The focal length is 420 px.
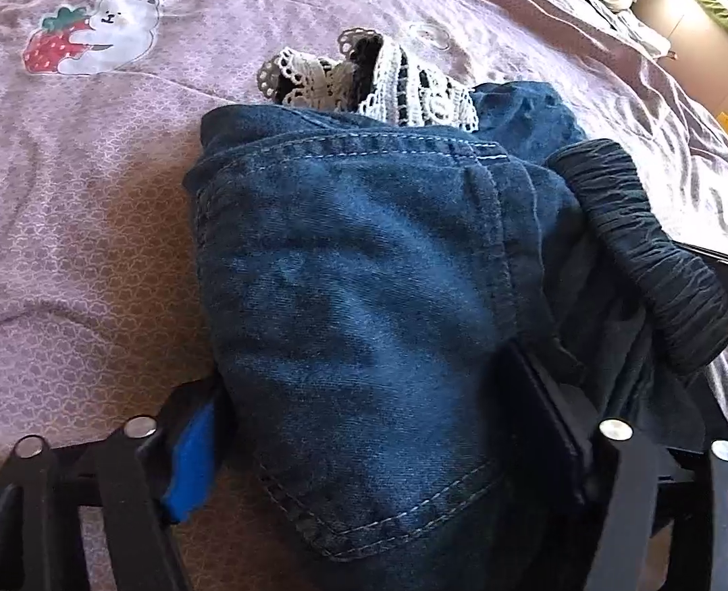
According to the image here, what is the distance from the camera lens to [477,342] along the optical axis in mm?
96

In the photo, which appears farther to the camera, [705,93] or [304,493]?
[705,93]

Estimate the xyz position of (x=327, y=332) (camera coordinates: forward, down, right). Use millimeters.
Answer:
(85, 8, -8)

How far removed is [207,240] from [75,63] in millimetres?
158

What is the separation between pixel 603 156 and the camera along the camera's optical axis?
0.12 metres

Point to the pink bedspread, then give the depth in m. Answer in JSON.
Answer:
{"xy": [38, 216], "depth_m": 0.111}

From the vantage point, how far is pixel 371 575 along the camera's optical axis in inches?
2.89

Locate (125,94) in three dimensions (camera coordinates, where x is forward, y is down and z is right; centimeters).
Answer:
(14.7, -8.6, -10.8)

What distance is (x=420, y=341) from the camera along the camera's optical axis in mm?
92

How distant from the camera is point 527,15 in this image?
1.054ft

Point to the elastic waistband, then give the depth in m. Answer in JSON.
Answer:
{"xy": [654, 251], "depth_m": 0.108}

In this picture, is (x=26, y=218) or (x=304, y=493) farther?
(x=26, y=218)

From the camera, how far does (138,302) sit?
109 millimetres

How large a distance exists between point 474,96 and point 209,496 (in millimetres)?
176

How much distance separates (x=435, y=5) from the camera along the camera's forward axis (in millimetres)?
277

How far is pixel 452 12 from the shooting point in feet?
0.93

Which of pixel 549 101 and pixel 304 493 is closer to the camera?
pixel 304 493

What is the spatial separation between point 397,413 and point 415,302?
2.5 cm

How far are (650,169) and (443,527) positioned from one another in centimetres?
27.4
